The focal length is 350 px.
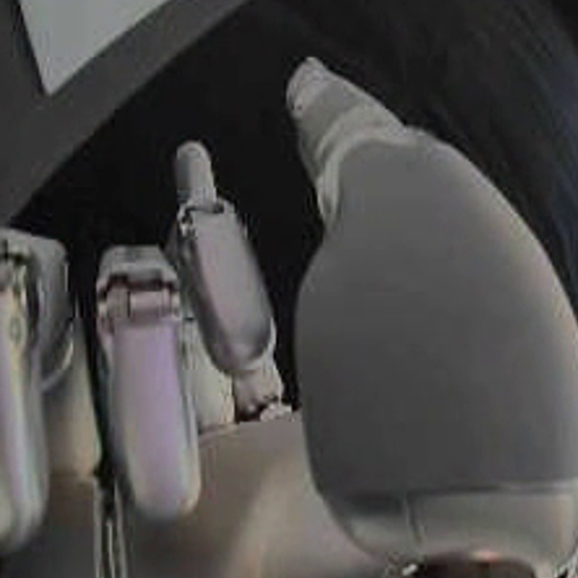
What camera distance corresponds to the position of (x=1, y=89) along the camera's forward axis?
0.14m

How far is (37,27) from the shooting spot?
13.0cm

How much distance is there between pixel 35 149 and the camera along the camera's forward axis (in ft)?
0.68

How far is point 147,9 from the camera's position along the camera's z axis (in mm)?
201

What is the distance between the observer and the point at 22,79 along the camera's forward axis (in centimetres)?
15.1
